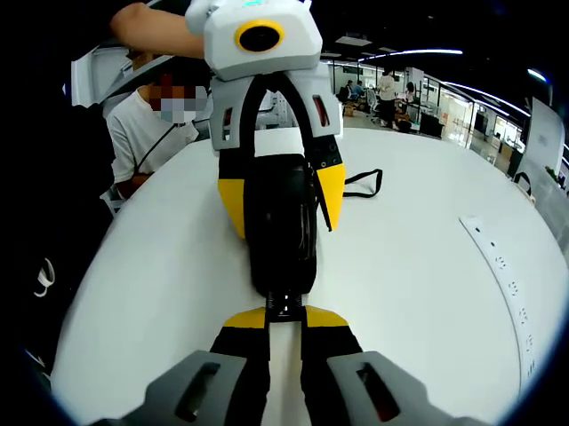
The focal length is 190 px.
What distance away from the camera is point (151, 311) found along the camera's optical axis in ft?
0.387

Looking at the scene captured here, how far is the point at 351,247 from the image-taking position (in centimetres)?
16.7

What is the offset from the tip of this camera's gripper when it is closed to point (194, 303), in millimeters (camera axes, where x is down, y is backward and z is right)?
(8, -3, -81)

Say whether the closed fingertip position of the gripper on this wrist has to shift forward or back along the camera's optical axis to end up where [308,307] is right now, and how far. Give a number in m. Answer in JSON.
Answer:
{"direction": "back", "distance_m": 0.022}

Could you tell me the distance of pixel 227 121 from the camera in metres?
0.121

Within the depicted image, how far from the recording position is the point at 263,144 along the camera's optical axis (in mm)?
414

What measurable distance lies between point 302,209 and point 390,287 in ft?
0.332

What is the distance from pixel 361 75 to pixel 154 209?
6.434 m

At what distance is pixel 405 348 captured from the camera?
3.51 inches

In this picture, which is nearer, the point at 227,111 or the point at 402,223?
the point at 227,111

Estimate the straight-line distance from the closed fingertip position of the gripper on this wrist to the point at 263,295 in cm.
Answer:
2.4

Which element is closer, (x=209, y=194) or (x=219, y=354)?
(x=219, y=354)

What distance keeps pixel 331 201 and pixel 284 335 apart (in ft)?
0.327

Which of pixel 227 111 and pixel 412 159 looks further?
pixel 412 159

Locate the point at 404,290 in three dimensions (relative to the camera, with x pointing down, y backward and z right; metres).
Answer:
(0.059, -0.126, 0.095)

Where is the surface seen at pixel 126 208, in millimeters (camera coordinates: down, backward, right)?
(-21, -255, -303)

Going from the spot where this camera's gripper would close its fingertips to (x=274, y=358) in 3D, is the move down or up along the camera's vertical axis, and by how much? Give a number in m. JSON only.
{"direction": "down", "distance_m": 0.029}

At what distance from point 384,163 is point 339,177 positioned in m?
0.244

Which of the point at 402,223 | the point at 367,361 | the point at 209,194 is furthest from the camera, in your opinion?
the point at 209,194

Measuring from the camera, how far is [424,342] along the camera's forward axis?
0.088m

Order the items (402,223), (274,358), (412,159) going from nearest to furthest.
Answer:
(274,358) < (402,223) < (412,159)

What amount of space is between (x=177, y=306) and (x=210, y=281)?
0.126 feet

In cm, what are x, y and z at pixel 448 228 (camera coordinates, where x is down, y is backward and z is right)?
(1.2, -17.1, 20.0)

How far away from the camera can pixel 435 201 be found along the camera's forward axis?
0.213 meters

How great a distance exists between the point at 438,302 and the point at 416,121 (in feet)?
16.615

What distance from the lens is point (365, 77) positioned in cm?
418.8

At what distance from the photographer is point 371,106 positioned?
3.827m
